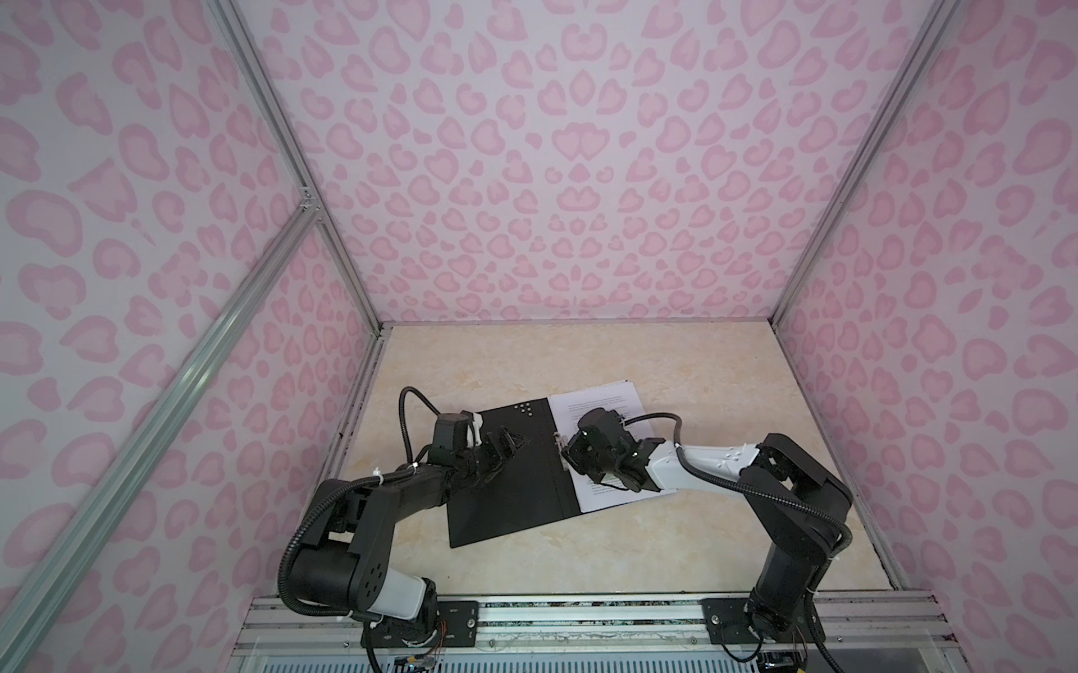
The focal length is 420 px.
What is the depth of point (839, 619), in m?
0.762
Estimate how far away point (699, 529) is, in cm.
85.5
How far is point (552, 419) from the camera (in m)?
1.024
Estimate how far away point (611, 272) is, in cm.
114.5
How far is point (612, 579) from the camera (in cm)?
80.2
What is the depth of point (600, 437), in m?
0.726
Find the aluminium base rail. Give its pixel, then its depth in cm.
(847, 621), 75.8 cm
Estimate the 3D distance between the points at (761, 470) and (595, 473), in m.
0.392
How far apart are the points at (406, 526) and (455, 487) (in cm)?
23.3
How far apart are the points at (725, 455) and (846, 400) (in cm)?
64.9
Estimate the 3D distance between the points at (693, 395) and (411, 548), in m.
0.748
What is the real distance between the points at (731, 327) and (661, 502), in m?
0.593
